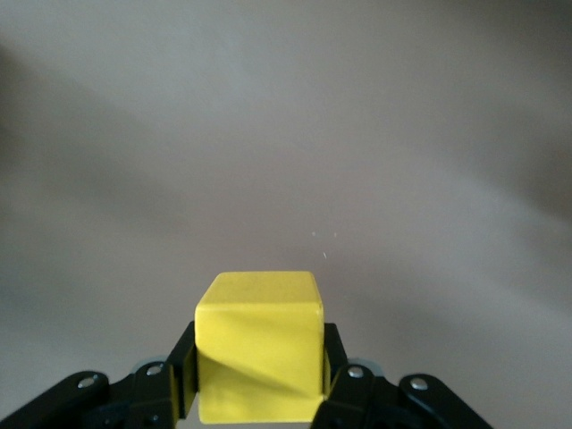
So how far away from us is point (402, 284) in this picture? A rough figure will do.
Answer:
It's 17 in away.
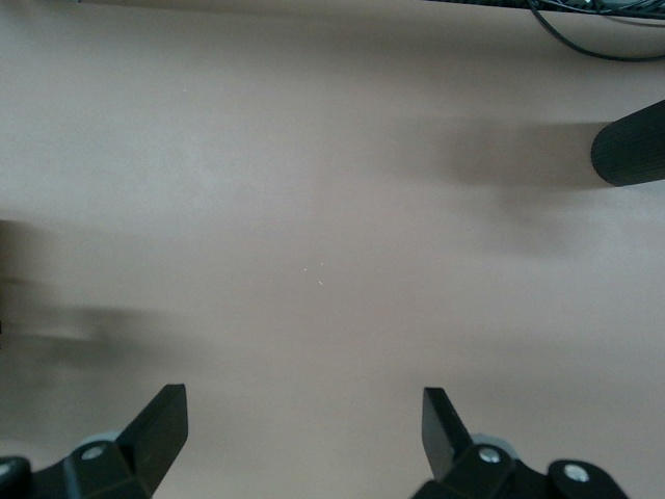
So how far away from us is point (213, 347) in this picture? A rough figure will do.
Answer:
It's 25 in away.
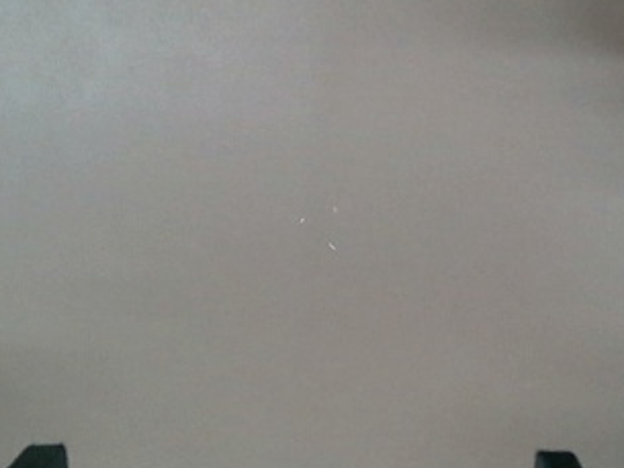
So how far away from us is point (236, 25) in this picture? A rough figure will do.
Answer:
It's 24 in away.
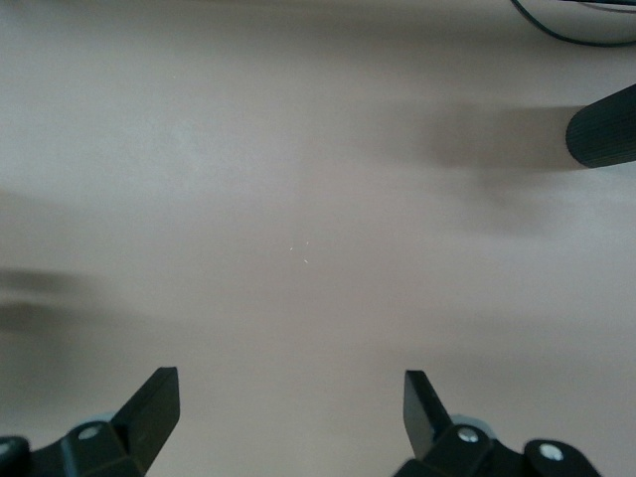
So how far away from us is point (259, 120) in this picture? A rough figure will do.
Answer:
It's 24 in away.
